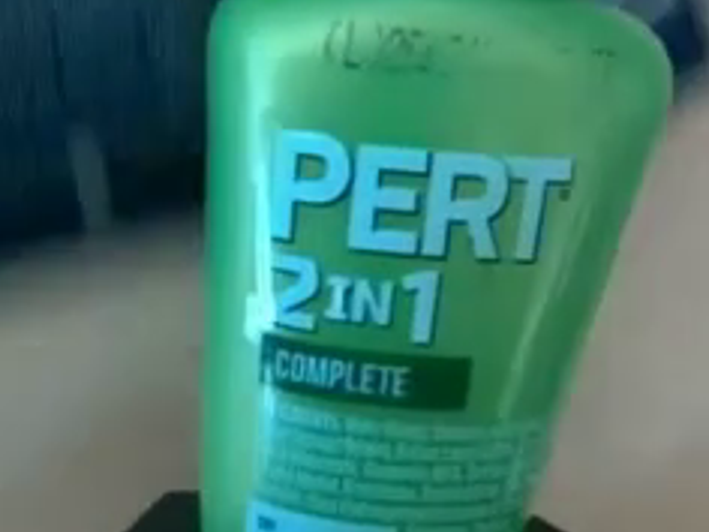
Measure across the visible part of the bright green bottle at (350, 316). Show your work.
Physical span ≈ 3.0 cm
Opposite edges: (209, 314), (587, 322)
Span in the image = √((587 - 209)² + (322 - 314)²) = 378 px
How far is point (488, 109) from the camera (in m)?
0.068
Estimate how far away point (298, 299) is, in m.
0.075
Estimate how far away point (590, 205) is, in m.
0.072
